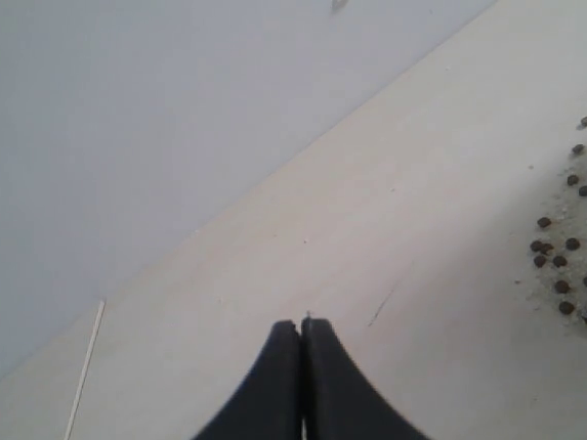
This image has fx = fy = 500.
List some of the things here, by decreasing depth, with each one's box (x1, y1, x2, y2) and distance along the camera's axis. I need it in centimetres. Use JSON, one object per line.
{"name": "dark brown bead", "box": [565, 237, 581, 251], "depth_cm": 31.9}
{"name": "dark brown bead", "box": [554, 280, 571, 294], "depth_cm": 30.4}
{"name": "dark brown bead", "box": [558, 301, 575, 315], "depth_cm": 29.1}

